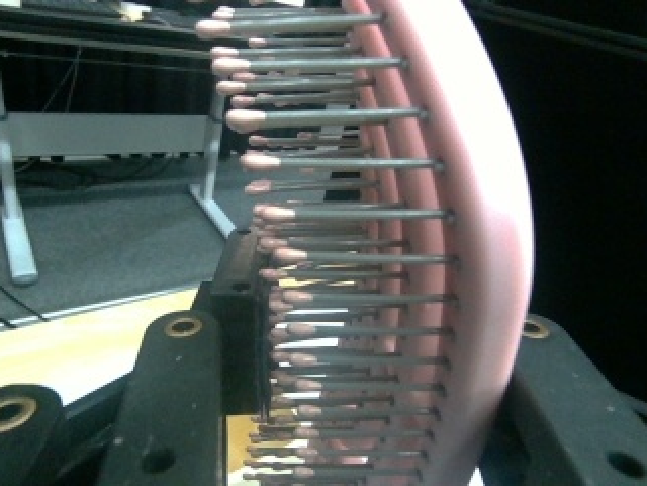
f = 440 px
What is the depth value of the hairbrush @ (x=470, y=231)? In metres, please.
Maybe 0.06 metres.
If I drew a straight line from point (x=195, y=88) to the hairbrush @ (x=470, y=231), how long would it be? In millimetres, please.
I'd say 1880 millimetres.
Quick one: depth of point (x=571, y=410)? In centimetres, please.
It's about 6 centimetres away.
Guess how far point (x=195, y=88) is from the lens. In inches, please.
About 69 inches from the camera.
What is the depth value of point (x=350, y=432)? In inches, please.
It's 3 inches away.
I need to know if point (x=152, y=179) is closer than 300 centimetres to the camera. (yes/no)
Yes.
